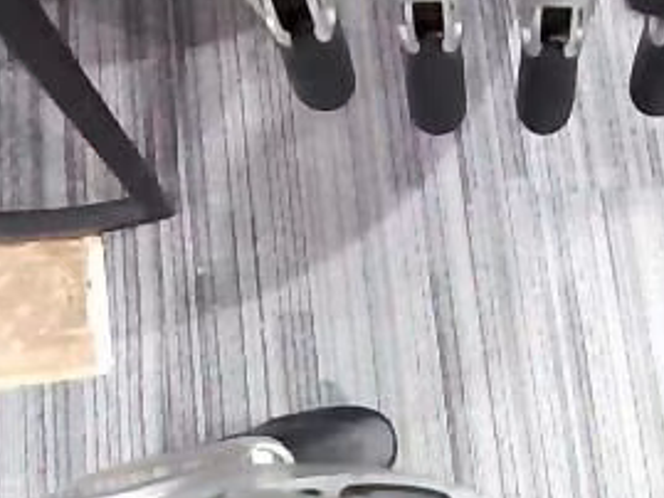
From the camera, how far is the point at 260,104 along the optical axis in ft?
2.219

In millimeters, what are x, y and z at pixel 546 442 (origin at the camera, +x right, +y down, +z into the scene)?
(175, 161, 589)

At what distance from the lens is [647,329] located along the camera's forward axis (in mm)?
608

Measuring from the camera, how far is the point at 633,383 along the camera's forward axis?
23.54 inches

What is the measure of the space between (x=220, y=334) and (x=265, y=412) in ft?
0.239

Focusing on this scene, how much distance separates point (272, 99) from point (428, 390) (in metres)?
0.281

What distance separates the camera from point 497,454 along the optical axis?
590 millimetres

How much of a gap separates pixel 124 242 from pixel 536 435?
0.368m

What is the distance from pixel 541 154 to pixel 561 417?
235 millimetres

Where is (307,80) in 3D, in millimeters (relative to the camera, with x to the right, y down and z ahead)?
(-5, -39, 184)

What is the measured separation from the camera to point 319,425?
595mm

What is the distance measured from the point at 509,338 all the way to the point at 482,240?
8.9cm

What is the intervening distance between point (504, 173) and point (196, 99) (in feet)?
0.872

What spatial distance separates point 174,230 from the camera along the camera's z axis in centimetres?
65.7

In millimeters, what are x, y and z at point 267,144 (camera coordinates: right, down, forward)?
(-50, -87, 666)

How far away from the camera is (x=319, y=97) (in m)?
0.189

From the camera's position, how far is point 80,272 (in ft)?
2.145

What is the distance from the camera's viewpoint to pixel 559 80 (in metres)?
0.185
